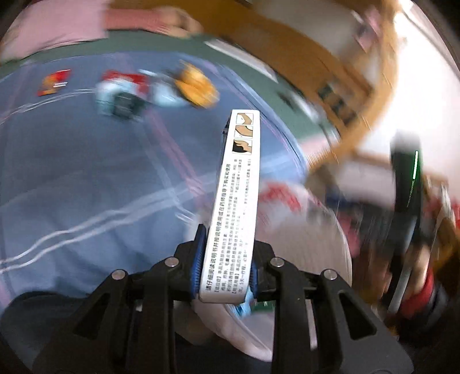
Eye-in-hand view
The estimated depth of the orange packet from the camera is 36.0 cm.
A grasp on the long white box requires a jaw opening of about 2.5 cm.
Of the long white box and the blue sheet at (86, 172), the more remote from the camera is the blue sheet.
